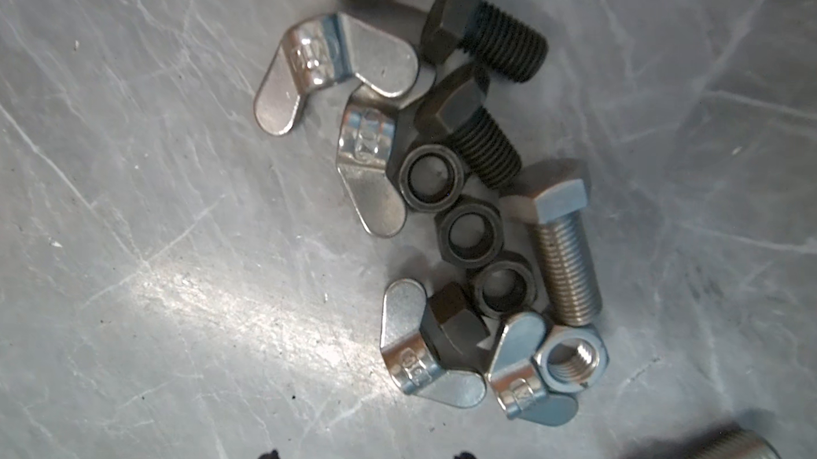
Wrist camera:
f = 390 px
### Report the depth value at the silver nut seen at column 573, row 359. Roughly is fine. Tell me briefly.
Maybe 138 millimetres.

### How wide is the silver nut seen at column 573, row 359, for grasping purposes? Roughly is fine. Tell me briefly.
Approximately 23 millimetres.

